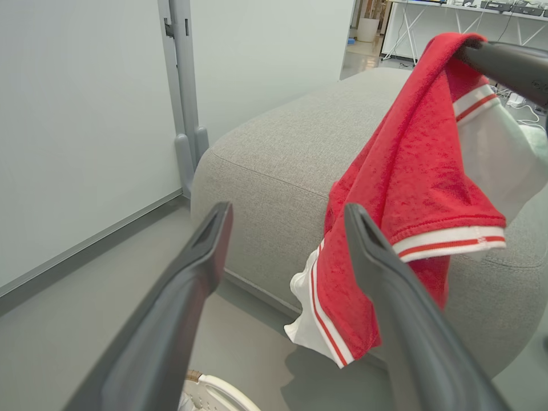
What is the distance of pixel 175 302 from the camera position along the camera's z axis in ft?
0.22

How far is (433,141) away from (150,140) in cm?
63.7

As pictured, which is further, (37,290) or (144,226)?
(144,226)

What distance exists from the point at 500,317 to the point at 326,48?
1173mm

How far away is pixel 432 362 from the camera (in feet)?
0.18

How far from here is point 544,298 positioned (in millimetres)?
301

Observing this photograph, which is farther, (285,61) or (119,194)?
(285,61)

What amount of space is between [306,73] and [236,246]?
90.6 centimetres

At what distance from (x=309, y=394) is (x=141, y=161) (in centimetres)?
60.1

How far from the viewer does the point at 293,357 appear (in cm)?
52.4

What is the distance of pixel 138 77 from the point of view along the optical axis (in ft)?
1.88

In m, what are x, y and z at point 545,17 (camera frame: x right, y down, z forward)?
(2.631, -1.822, 2.396)

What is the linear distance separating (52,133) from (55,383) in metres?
0.43

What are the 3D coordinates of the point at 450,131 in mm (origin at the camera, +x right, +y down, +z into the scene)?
(113, -47, 170)

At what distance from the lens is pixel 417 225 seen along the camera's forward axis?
18.0 centimetres

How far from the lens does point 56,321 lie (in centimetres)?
54.7

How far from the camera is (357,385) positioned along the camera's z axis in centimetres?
49.3

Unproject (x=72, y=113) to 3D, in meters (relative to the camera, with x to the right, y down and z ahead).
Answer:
(-0.369, -0.168, 0.498)

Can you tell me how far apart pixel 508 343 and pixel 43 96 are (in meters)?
0.76

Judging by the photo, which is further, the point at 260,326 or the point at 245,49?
the point at 245,49

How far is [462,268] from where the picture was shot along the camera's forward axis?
12.34 inches

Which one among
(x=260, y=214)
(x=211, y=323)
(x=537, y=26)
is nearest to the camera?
(x=260, y=214)

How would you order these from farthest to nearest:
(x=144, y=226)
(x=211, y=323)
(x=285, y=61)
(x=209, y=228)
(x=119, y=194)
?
1. (x=285, y=61)
2. (x=144, y=226)
3. (x=119, y=194)
4. (x=211, y=323)
5. (x=209, y=228)
